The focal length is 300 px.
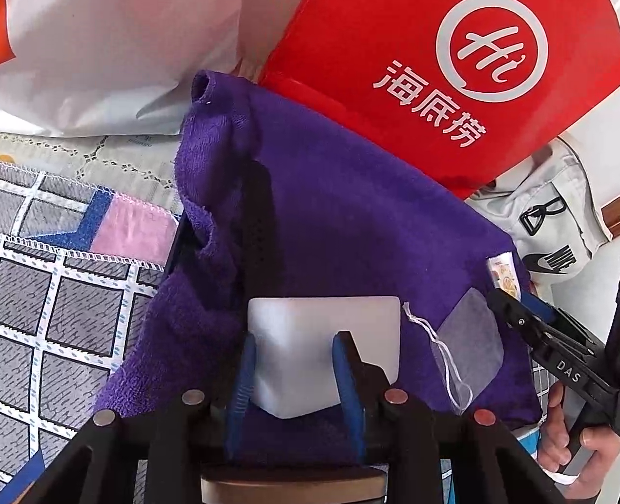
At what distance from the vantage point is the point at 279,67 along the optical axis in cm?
17.4

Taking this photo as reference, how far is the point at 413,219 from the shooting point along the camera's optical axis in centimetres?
25.1

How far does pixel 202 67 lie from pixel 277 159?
0.269 feet

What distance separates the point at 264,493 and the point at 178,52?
0.191 metres

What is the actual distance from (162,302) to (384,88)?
18.4 centimetres

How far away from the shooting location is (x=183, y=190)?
0.125 metres

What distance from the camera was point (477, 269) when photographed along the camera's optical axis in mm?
282

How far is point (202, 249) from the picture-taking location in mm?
123

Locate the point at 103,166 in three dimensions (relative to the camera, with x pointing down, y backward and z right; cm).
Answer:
(-5.2, -14.2, -12.1)

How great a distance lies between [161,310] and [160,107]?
11.4 centimetres

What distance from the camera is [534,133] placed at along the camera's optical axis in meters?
0.185

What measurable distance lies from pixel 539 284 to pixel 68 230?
0.575 metres

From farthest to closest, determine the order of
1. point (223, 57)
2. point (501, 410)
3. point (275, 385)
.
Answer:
point (501, 410) > point (223, 57) > point (275, 385)

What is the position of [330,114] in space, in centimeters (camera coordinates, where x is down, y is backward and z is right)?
(-10.0, -20.2, 1.6)

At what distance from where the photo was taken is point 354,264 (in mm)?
202

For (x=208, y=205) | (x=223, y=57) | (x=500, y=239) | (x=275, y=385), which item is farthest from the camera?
(x=500, y=239)

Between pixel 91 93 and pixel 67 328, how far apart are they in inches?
4.58

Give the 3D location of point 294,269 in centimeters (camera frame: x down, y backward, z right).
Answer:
(1.0, -17.6, -0.9)

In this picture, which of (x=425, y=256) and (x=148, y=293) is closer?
(x=148, y=293)

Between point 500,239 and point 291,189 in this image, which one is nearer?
point 291,189

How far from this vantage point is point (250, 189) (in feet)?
0.591

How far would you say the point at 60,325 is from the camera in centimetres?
10.3
